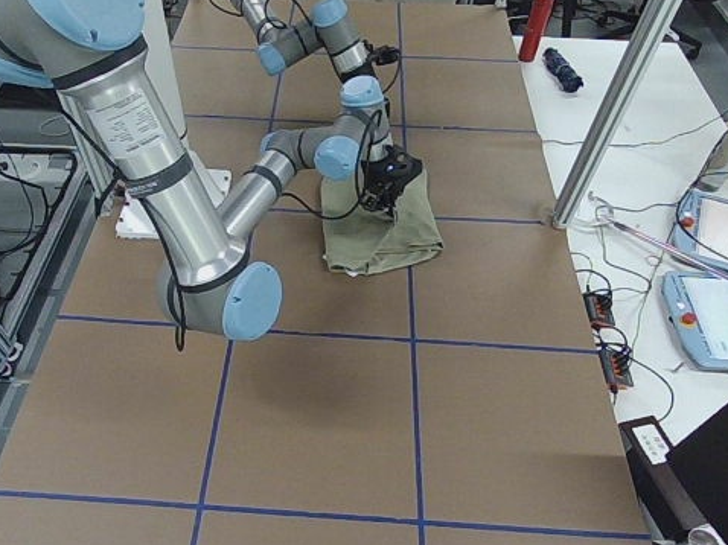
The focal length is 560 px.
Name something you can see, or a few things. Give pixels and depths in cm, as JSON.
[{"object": "aluminium frame post", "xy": [654, 17], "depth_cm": 102.0}, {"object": "dark blue folded umbrella", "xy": [568, 78], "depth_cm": 196.6}, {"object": "red bottle", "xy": [536, 25], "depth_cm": 200.2}, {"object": "orange black electronics board", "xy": [599, 303], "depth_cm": 137.2}]
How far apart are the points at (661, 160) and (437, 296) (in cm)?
104.7
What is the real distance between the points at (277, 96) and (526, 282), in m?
0.99
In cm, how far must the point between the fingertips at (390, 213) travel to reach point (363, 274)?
15.4
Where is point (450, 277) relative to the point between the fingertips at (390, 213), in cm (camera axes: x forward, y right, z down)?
4.1, 14.8, 14.3
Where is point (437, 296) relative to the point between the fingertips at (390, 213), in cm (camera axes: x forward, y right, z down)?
0.5, 11.1, 19.0
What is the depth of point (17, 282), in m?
2.29
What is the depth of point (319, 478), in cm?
105.3
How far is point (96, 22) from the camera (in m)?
0.56
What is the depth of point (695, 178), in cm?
168.8
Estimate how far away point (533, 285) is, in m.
1.33
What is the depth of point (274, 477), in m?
1.06
